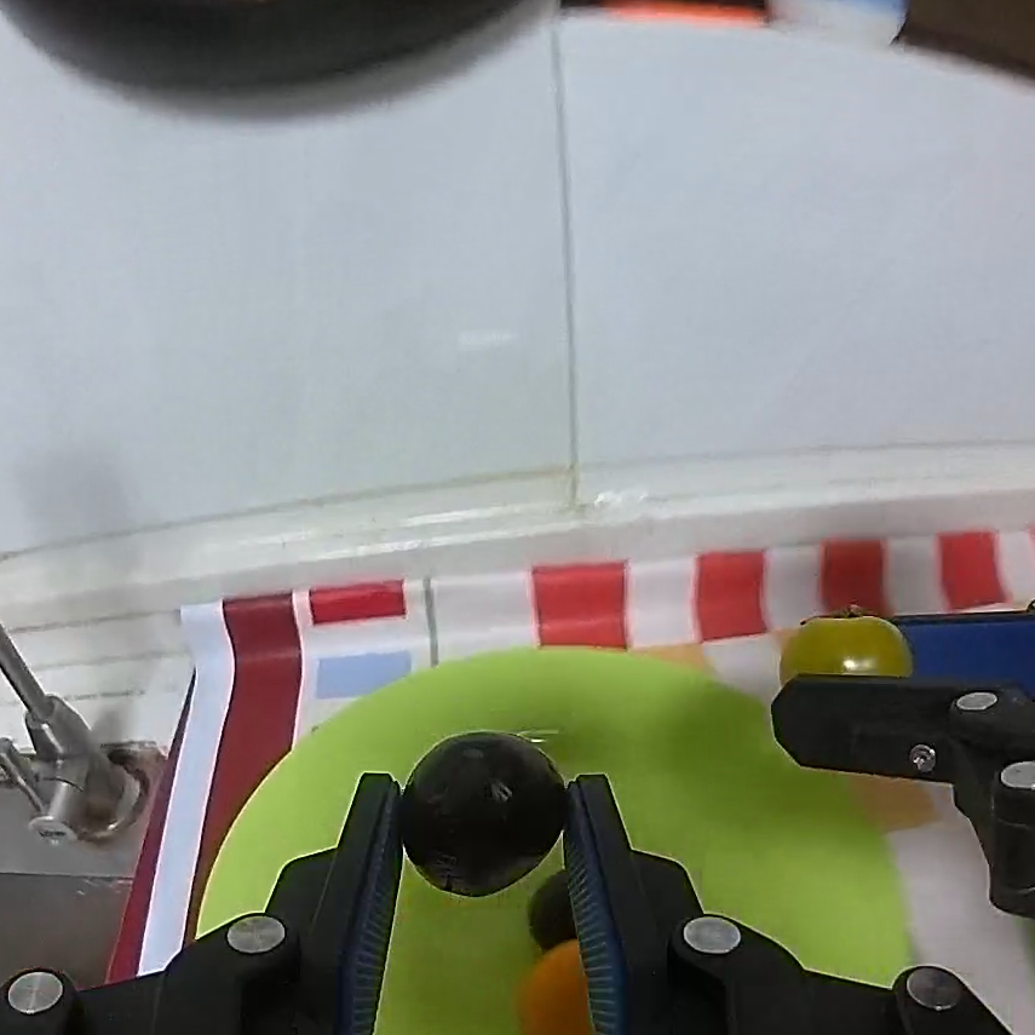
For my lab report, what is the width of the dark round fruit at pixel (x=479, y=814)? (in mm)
27 mm.
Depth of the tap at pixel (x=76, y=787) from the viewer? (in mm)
253 mm.
